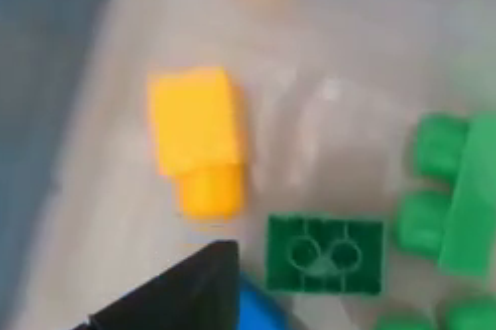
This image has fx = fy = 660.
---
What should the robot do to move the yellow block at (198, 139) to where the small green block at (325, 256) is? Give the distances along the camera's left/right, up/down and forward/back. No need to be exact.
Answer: 49 mm to the right; 44 mm down; 6 mm back
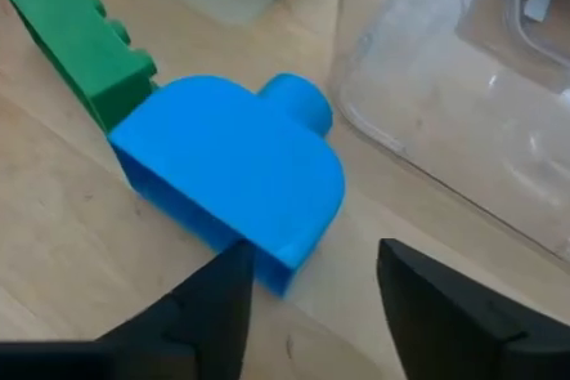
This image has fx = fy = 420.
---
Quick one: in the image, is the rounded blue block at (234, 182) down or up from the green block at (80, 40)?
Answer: down
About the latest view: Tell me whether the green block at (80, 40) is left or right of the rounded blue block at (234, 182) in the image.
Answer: left
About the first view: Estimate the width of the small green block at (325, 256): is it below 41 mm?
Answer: yes
